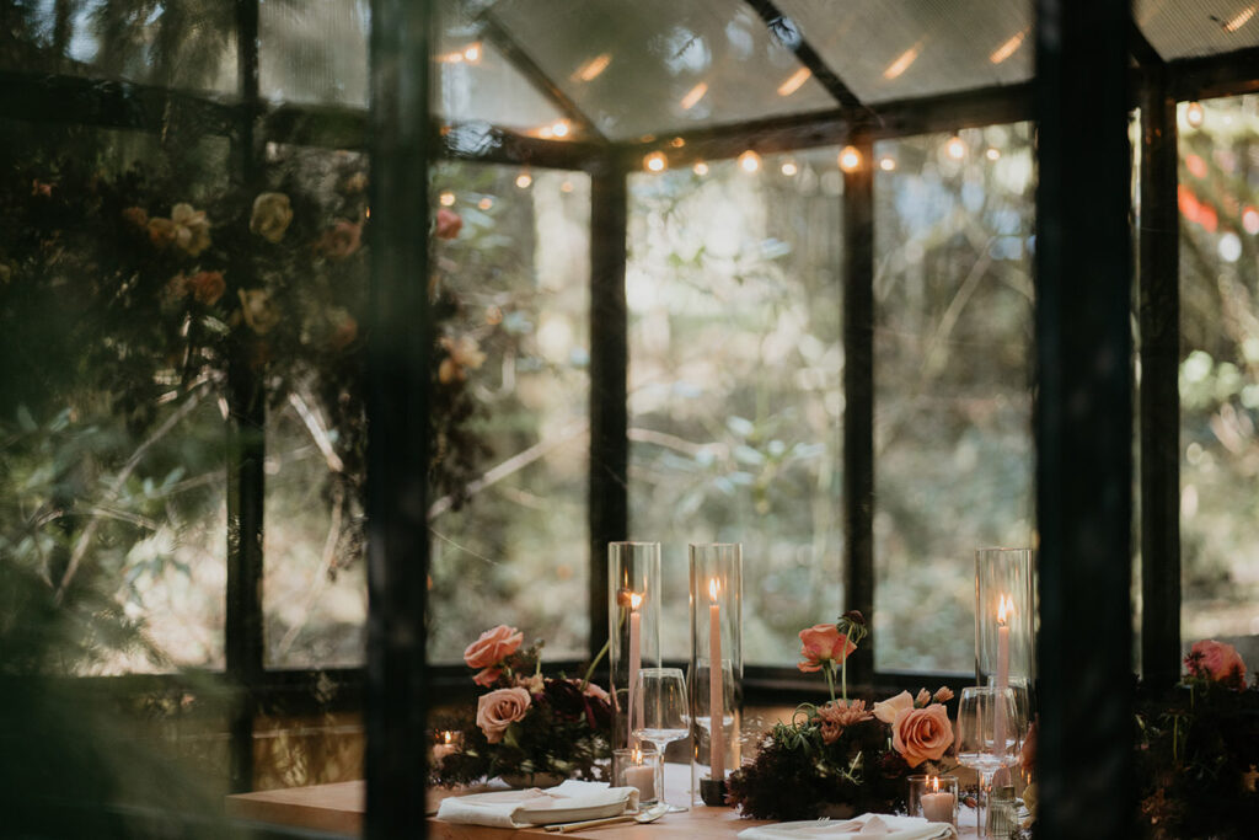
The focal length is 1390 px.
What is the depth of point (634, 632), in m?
2.523
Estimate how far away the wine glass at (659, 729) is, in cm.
250.2
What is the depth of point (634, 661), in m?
2.488
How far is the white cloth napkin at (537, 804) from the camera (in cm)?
230.5
